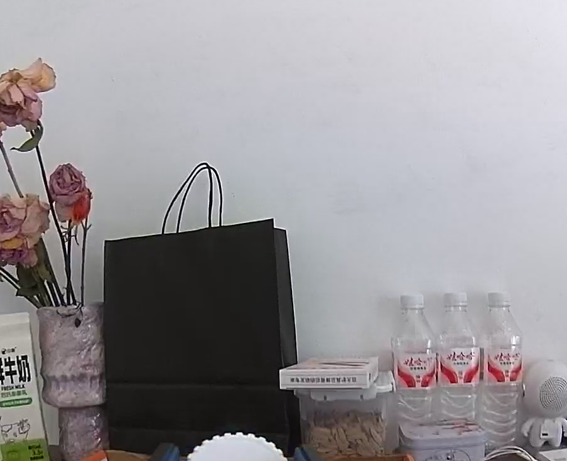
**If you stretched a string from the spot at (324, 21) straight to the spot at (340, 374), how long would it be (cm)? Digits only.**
57.0

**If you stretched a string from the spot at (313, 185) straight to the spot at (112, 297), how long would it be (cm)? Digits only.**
33.1

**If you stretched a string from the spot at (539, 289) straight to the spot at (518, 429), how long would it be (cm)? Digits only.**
20.5

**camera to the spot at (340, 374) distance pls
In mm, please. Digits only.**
472

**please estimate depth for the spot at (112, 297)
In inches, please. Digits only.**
24.0

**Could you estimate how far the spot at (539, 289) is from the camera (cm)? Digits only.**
61.6

